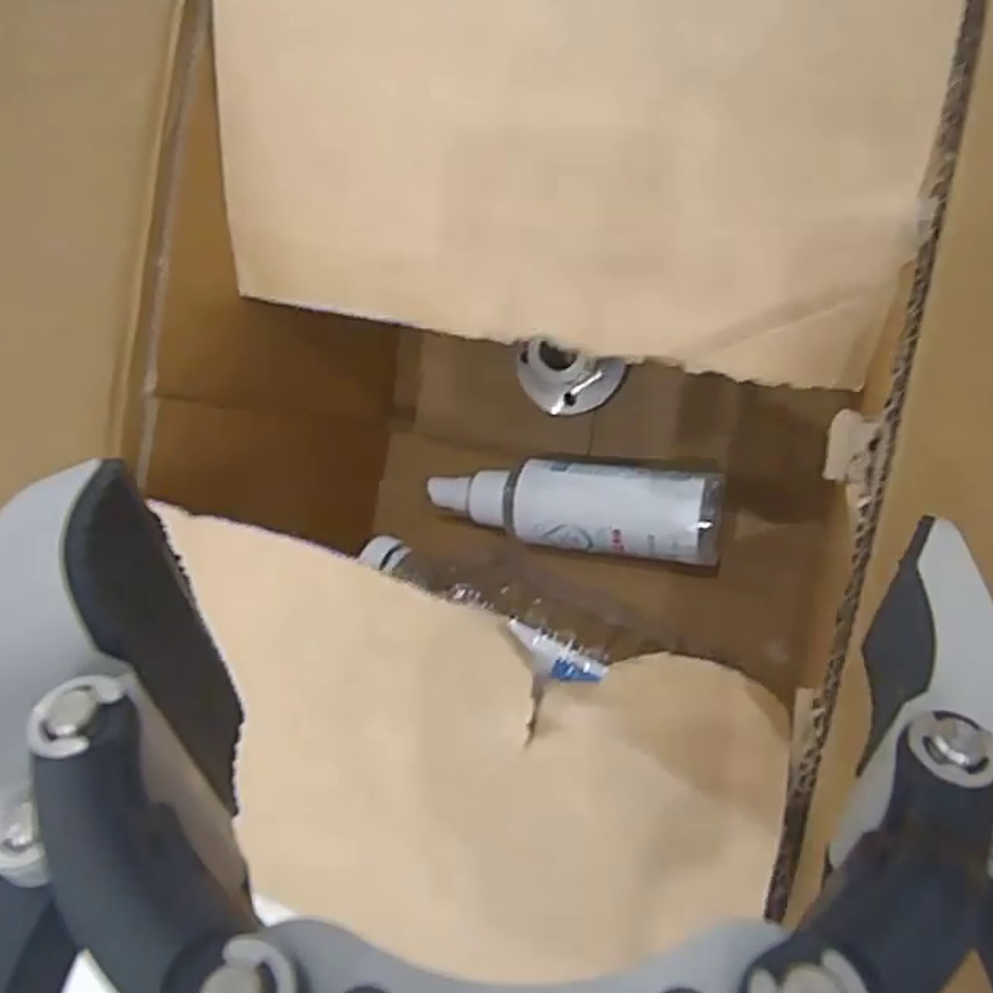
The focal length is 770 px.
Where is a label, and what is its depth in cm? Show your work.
Location: (576, 507)
Endpoints: (513, 498), (708, 520)
Apparent size = √((708 − 513)² + (520 − 498)²) = 196 px
Physical size ≈ 8.6 cm
Depth = focal length × physical size ÷ apparent size = 770 × 8.6 ÷ 196 = 33.8 cm
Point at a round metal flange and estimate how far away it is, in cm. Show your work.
Location: (568, 384)
Endpoints: (517, 367), (612, 395)
Apparent size = √((612 − 517)² + (395 − 367)²) = 99 px
Physical size ≈ 4.9 cm
Depth = focal length × physical size ÷ apparent size = 770 × 4.9 ÷ 99 = 38.1 cm
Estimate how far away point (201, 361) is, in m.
0.29
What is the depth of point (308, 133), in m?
0.25
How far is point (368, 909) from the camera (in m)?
0.22
